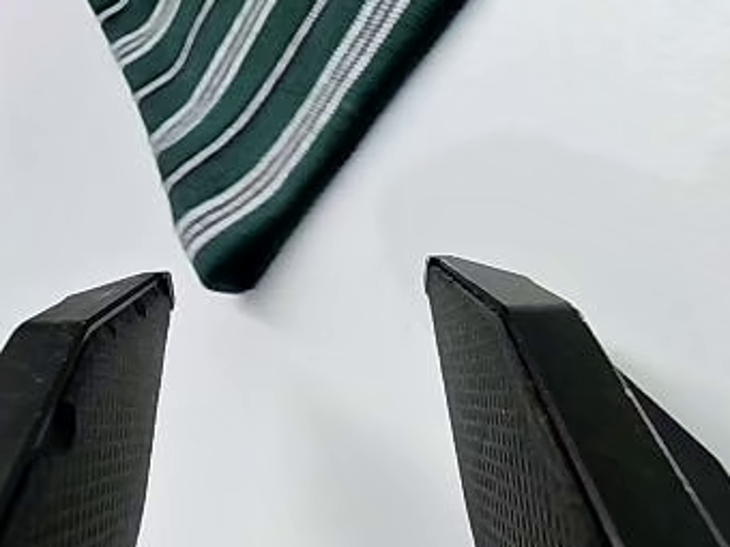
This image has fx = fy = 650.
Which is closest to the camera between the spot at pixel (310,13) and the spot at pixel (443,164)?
spot at pixel (443,164)
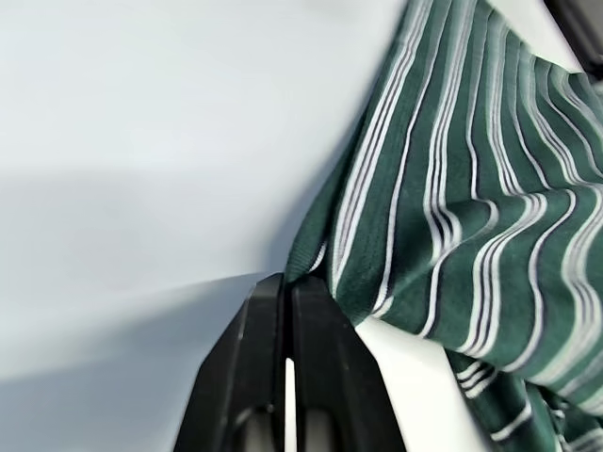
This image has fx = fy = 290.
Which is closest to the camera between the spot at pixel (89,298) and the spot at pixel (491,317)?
spot at pixel (89,298)
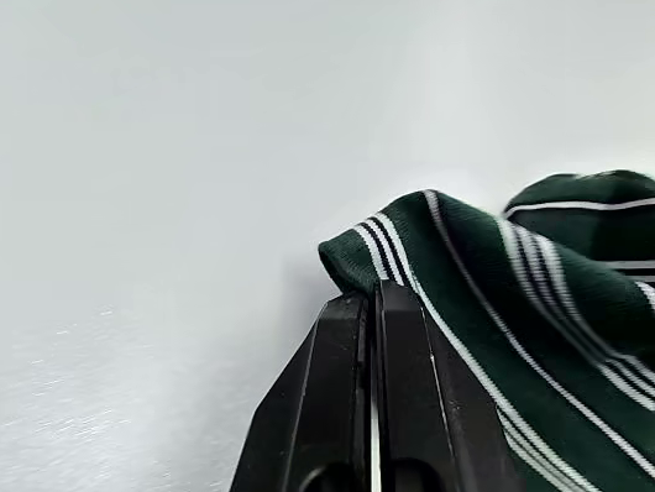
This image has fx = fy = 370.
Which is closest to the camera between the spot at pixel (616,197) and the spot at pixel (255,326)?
spot at pixel (255,326)
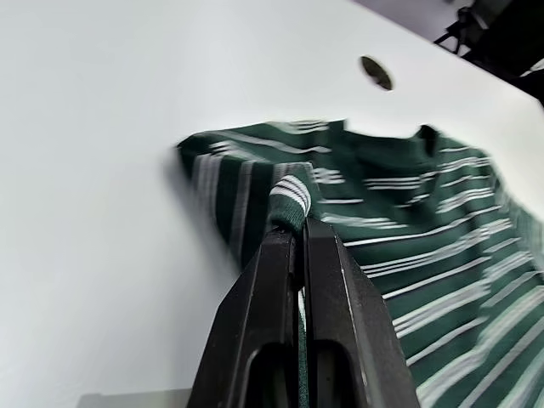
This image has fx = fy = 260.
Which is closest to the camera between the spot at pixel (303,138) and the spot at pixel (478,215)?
spot at pixel (303,138)
